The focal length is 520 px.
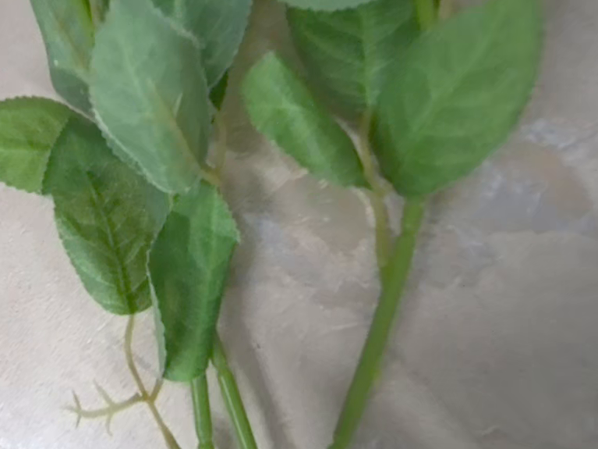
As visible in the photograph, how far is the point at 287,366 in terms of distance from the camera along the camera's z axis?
161 millimetres

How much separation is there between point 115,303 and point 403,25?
0.343 feet

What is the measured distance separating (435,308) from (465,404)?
2.4 centimetres

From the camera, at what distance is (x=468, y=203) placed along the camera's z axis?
16.7cm

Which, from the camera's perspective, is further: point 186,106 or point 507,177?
point 507,177

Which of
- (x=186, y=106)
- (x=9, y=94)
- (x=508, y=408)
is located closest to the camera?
(x=186, y=106)

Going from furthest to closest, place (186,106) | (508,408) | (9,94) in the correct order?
(9,94), (508,408), (186,106)

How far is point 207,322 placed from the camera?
14.4 cm

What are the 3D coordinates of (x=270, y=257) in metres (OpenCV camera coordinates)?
(-0.010, 0.010, 0.167)

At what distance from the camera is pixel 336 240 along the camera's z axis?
0.17m

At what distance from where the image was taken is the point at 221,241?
0.15 meters

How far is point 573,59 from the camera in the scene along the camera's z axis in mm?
173

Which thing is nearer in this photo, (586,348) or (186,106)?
(186,106)

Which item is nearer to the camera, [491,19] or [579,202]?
[491,19]

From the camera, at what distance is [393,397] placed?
0.16 meters

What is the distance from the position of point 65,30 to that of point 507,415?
0.17 meters

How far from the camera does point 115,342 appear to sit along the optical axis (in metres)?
0.16

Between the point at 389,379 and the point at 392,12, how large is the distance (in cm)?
9.4

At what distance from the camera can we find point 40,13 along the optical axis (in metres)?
0.17

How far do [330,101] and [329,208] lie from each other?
2.9cm

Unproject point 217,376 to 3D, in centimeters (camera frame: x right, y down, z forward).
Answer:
(-2.6, 4.3, 16.0)

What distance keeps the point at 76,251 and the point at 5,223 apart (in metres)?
0.06

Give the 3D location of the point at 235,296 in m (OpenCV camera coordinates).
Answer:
(-0.021, 0.021, 0.165)
